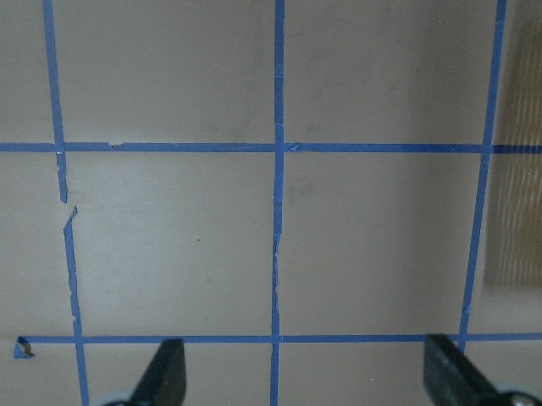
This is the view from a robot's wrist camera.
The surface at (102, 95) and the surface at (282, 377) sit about 40.2 centimetres from each other.
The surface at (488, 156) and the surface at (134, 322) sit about 46.3 centimetres from each other.
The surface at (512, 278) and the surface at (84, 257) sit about 51.8 centimetres from each other.
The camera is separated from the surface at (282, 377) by 50.2 centimetres.
